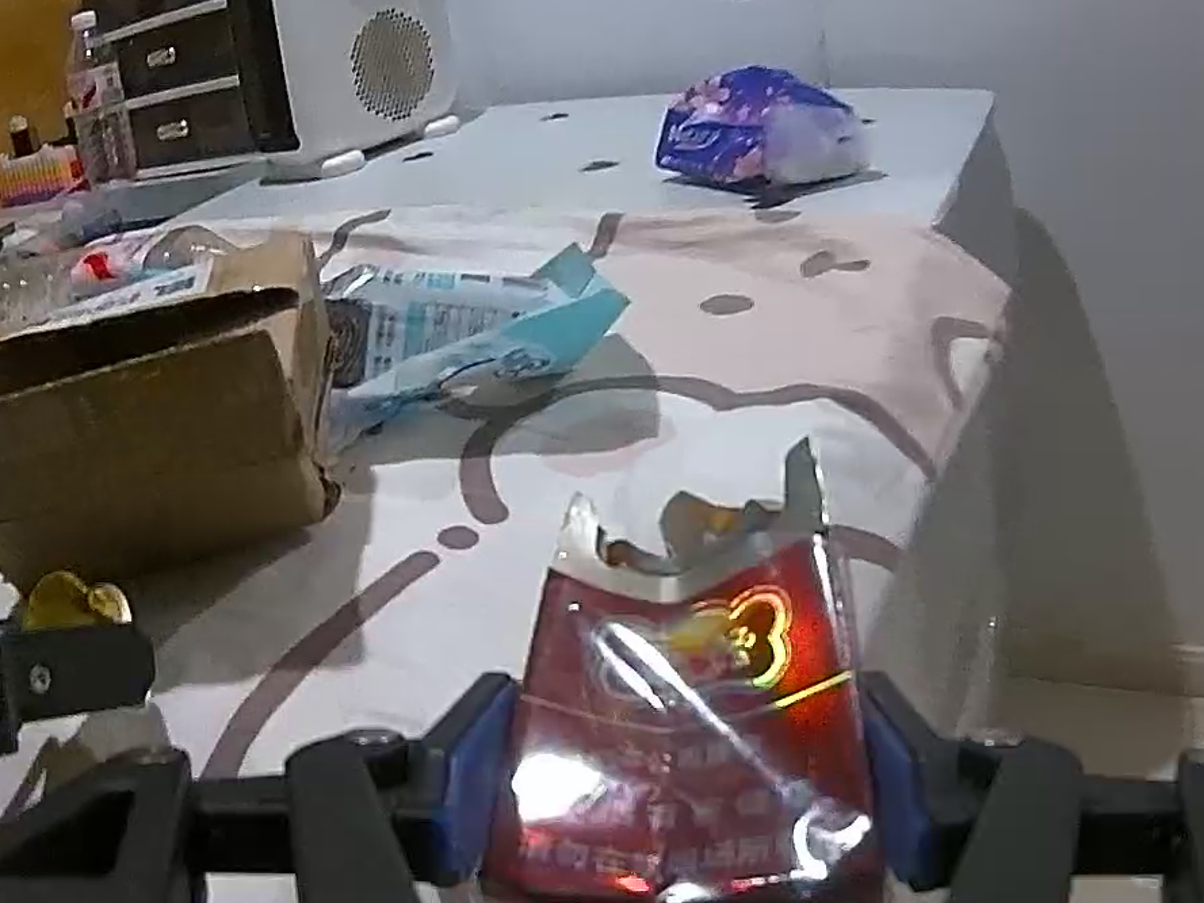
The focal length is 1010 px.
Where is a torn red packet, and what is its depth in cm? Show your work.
Pixel: (684, 672)
Opposite edges: (515, 714), (853, 668)
Span in pixels = sqrt((853 - 515)^2 + (714 - 668)^2) = 341 px
Actual span ≈ 4.4 cm
Depth = focal length * actual span / span in pixels = 1010 * 4.4 / 341 = 13.0 cm
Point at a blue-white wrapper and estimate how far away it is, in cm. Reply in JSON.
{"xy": [465, 333], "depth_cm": 36.0}
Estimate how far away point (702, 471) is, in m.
0.32
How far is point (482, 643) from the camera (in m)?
0.25
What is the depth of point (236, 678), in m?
0.25
